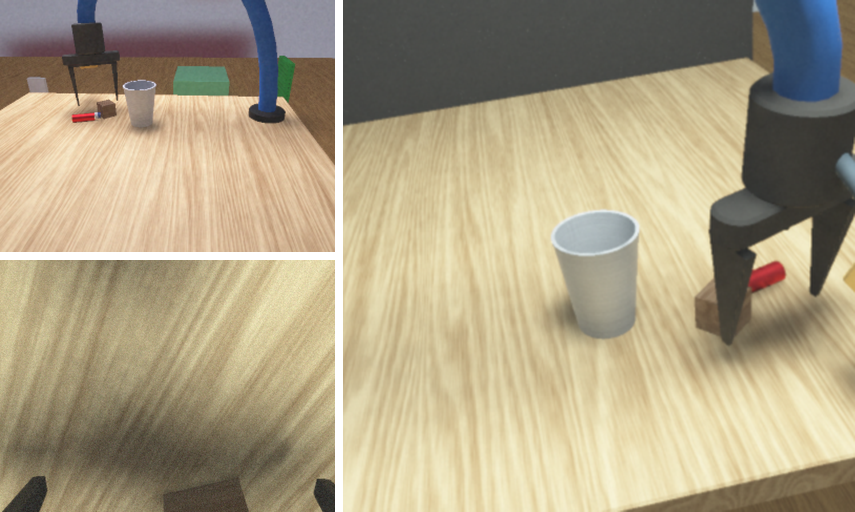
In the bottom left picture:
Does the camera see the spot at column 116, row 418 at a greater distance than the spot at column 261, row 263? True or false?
true
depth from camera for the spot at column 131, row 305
Roughly 99 millimetres.
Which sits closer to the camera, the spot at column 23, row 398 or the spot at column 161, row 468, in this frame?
The spot at column 23, row 398 is in front.
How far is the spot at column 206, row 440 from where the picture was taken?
The spot at column 206, row 440 sits about 130 millimetres away.
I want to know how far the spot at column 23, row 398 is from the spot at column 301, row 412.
114 millimetres
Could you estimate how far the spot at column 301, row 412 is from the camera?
It's roughly 124 millimetres from the lens.
